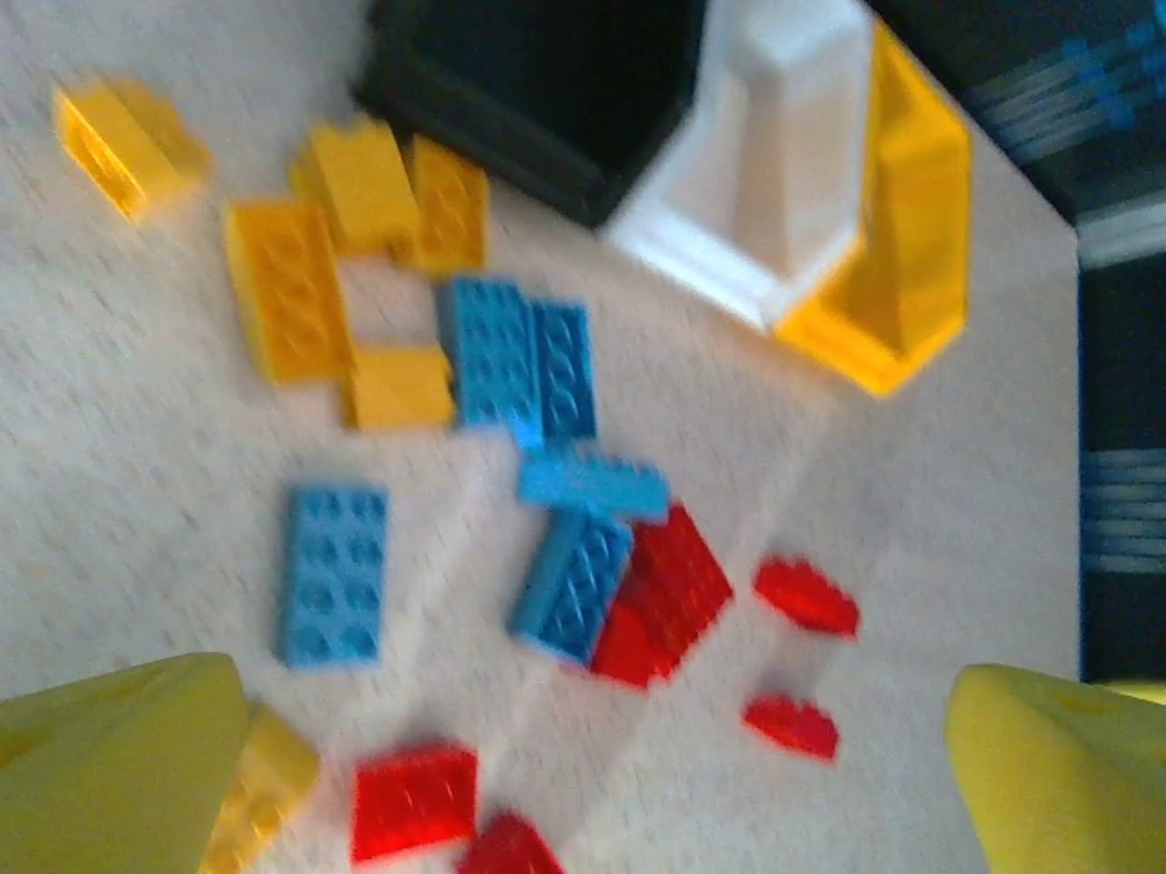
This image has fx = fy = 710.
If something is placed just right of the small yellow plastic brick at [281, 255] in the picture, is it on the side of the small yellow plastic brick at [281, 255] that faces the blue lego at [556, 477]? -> yes
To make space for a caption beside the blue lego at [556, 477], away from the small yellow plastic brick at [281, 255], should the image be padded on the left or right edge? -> right
